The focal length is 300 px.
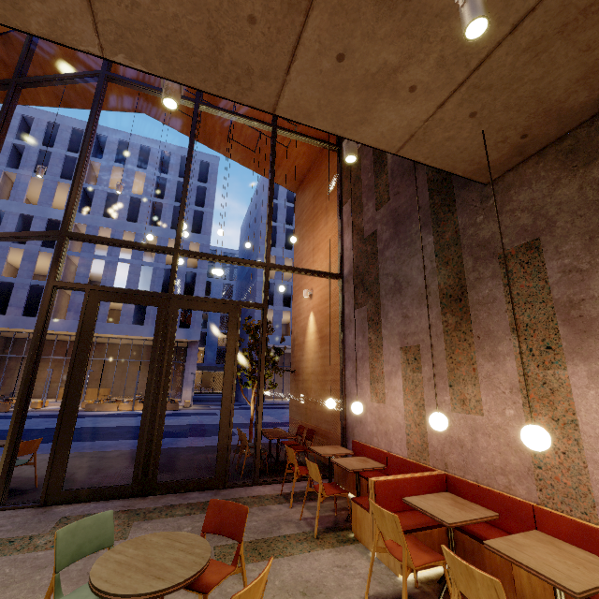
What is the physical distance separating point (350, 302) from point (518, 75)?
5073mm

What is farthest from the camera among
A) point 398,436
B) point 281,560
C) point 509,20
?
point 398,436

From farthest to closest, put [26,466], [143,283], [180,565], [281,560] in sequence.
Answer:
[143,283] > [26,466] > [281,560] > [180,565]

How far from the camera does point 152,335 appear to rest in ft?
90.2

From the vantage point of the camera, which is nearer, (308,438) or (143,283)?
(308,438)

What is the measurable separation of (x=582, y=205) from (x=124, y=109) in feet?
43.7

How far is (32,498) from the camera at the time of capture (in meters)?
5.00

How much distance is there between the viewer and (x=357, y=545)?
378 centimetres

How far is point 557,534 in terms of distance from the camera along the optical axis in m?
2.84

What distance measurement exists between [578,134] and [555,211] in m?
0.79

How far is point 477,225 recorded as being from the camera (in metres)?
4.14

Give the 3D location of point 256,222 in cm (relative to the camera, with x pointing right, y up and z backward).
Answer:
(-518, 939, -3644)

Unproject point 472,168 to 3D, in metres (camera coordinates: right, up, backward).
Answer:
(2.18, 1.65, -3.78)

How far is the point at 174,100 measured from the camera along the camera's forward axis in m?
2.88

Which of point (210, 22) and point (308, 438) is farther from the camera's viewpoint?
point (308, 438)

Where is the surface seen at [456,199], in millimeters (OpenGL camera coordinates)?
(2380, 1513, -4547)

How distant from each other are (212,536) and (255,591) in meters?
2.69

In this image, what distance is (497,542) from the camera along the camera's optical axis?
2389mm

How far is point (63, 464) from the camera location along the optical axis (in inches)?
193

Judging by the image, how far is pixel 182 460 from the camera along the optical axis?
7.47 meters

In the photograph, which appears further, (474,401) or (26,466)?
(26,466)

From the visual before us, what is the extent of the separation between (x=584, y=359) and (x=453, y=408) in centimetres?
172

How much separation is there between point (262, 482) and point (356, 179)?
723 centimetres
